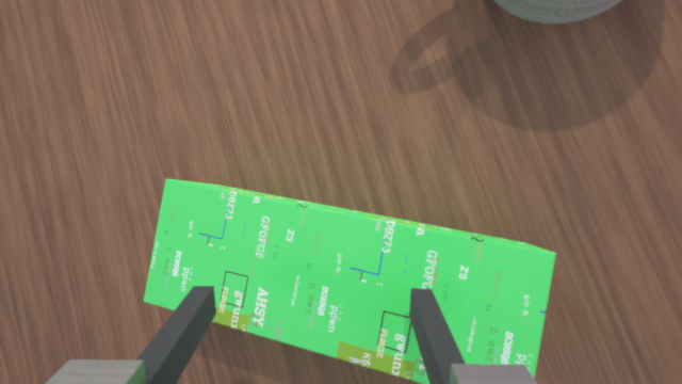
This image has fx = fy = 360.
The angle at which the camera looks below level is 76°.
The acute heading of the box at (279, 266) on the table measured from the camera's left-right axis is 10°.
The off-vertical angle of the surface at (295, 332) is 90°.
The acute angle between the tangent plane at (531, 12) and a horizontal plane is 86°.
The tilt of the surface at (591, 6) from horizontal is 86°.
